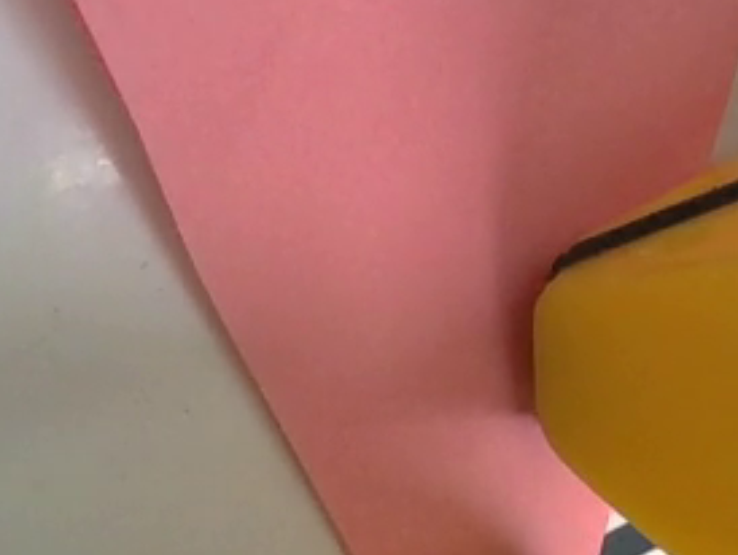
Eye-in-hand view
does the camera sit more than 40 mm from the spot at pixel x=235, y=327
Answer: yep
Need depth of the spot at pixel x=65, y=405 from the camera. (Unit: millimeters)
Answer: 78 mm
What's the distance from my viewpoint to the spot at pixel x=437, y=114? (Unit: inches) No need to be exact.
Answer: 3 in
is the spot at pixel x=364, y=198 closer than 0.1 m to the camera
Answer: yep
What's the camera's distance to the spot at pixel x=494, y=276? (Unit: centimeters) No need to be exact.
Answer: 9 cm
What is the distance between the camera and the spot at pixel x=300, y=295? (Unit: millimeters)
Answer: 84 mm
